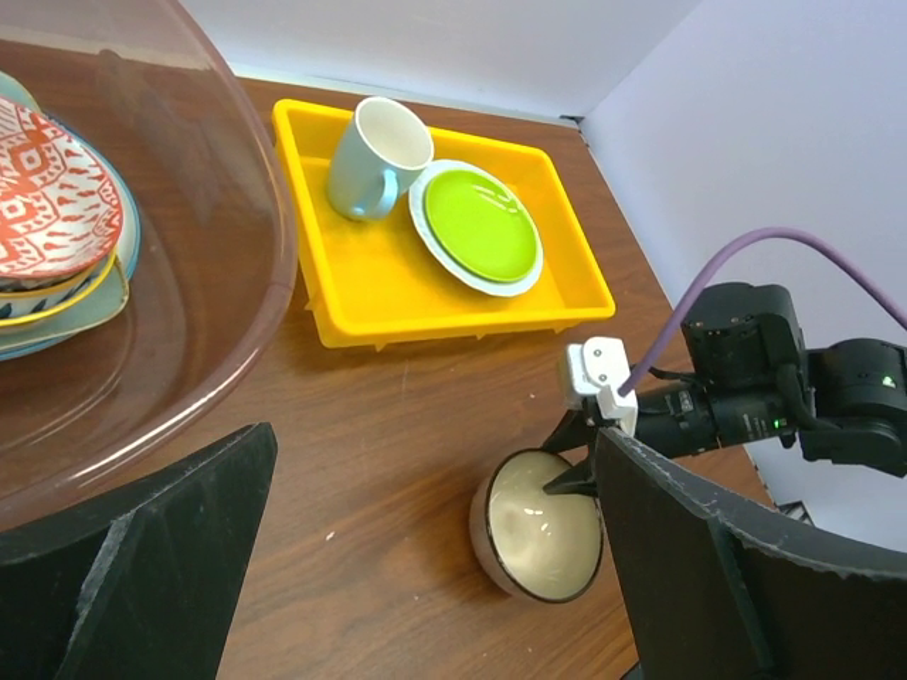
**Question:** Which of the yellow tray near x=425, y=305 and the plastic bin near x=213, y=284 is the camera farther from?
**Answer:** The yellow tray is deeper.

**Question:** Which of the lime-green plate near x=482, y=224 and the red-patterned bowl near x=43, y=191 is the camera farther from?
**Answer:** The lime-green plate is deeper.

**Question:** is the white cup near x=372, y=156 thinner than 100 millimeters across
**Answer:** Yep

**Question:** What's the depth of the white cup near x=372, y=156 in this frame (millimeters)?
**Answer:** I'd estimate 492 millimeters.

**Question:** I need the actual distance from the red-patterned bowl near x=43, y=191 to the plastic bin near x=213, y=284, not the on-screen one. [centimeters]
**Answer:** Best guess: 16.0 centimeters.

